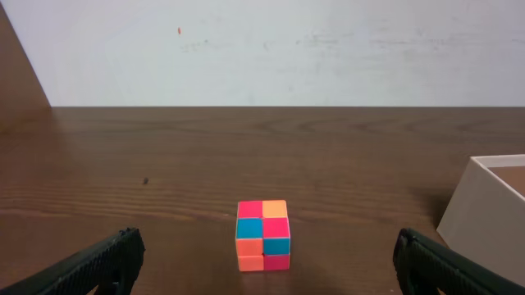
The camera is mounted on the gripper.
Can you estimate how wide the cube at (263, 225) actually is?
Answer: roughly 0.048 m
